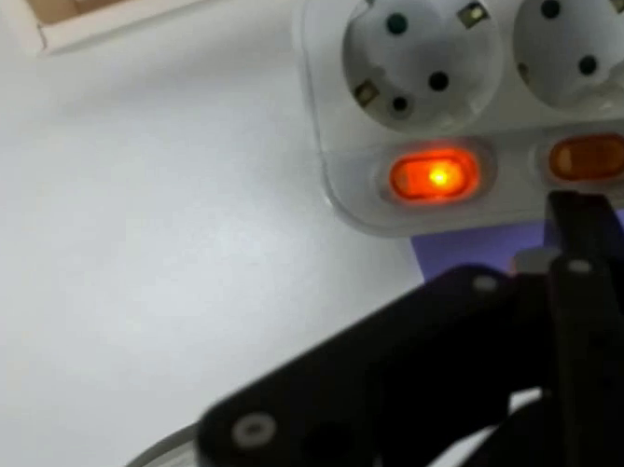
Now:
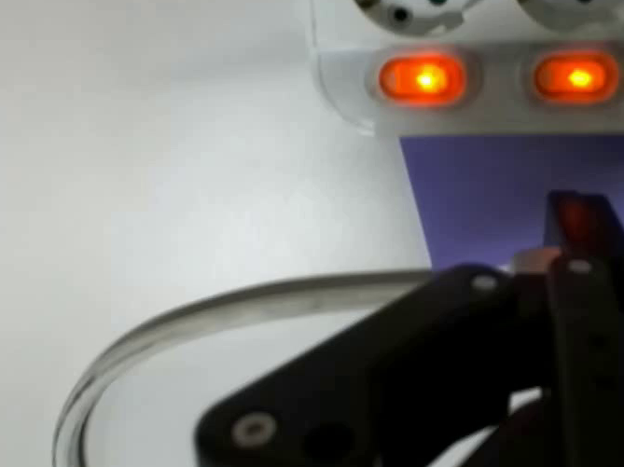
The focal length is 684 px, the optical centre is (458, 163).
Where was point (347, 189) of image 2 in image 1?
[353, 283]
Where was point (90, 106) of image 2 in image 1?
[68, 227]
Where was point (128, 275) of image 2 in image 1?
[124, 400]
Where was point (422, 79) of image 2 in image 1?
[435, 176]
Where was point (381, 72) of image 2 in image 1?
[391, 173]
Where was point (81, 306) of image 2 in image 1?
[74, 439]
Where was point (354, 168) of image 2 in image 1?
[359, 260]
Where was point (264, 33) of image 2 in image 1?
[252, 131]
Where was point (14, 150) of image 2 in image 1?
out of view
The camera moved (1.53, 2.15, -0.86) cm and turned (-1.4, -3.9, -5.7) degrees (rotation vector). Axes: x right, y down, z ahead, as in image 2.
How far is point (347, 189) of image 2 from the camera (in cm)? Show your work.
Same point in image 1: (353, 283)
Lens distortion: small
Without the rotation = (353, 283) rotated by (1.4, 3.9, 5.7) degrees = (390, 256)
Parallax in y = 256 - 189 = 67 px
Pixels from centre = 256 - 163 = 93 px
Depth = (focal length × move down - pixels from centre × move ahead) / parallax = (684 × 2.15 - 93 × (-0.86)) / 67 = (1470.6 - (-79.98)) / 67 = 1550.58 / 67 = 23.1 cm
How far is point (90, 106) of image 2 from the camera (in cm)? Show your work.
Same point in image 1: (68, 227)
Lens distortion: small
Without the rotation = (68, 227) rotated by (1.4, 3.9, 5.7) degrees = (124, 173)
Parallax in y = 173 - 106 = 67 px
Pixels from centre = 173 - 163 = 10 px
Depth = (focal length × move down - pixels from centre × move ahead) / parallax = (684 × 2.15 - 10 × (-0.86)) / 67 = (1470.6 - (-8.6)) / 67 = 1479.2 / 67 = 22.1 cm
